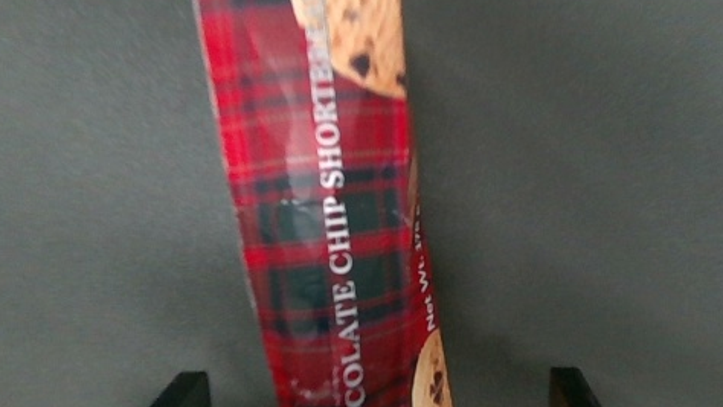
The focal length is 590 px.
**Question:** Fingertips: closer than 1.6 in to the red cookie box @ <339, 252>? Answer in JSON.
**Answer:** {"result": false}

